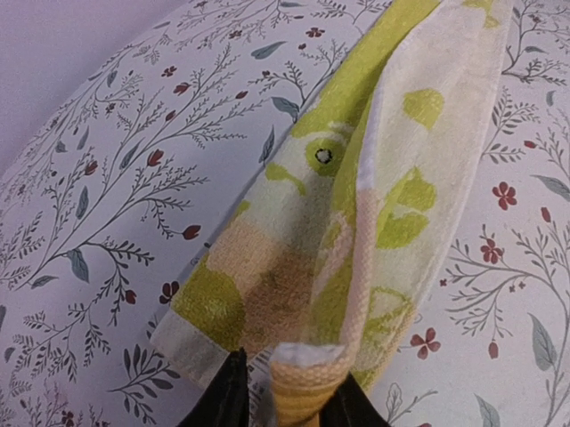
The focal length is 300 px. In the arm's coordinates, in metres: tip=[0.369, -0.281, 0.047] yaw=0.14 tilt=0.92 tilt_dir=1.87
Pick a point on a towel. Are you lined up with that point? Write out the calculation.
Towel: pixel (323, 262)
Where the gripper would land if lowered vertically: (303, 359)
Offset right in the picture: about 0.013 m
Offset up in the picture: about 0.043 m
Picture right, in the arm's axes = (cos(yaw), sin(yaw)) = (cos(0.14), sin(0.14)) = (0.990, 0.140)
Picture up, in the arm's axes = (-sin(yaw), cos(yaw)) = (-0.140, 0.990)
Move = offset right * picture right + offset up * picture up = 0.013 * (0.990, 0.140) + 0.043 * (-0.140, 0.990) = (0.007, 0.044) m
Goal = tip + move = (0.369, -0.281) + (0.007, 0.044) = (0.376, -0.237) m
Length of the move = sqrt(0.007^2 + 0.044^2) = 0.045 m
Lined up (within 0.02 m)? 0.045 >= 0.02, so no
